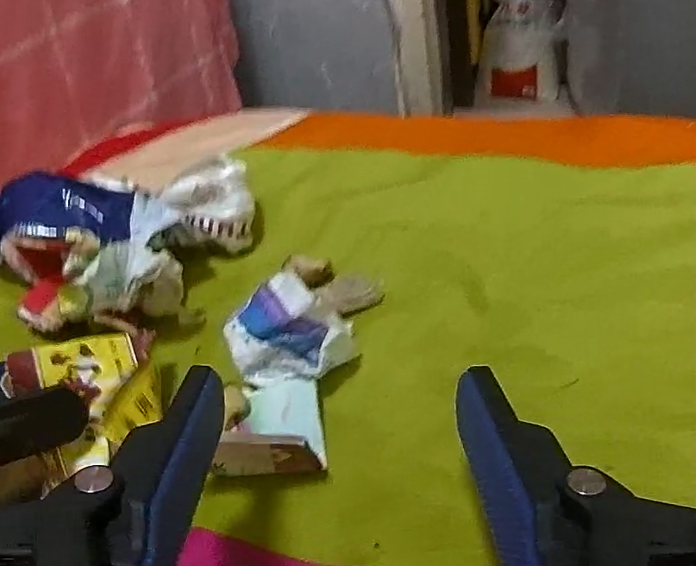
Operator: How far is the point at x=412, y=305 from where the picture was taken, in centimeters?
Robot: 20.2 cm from the camera.
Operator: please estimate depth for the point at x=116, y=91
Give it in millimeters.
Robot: It's roughly 437 mm from the lens.
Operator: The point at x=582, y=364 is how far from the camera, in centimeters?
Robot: Close to 15.6 cm.
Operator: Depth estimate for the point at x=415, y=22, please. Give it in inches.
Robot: Depth: 24.9 in.
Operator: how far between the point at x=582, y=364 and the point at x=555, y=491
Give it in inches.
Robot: Looks like 3.4 in.
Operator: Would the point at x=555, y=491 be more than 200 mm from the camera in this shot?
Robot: No.
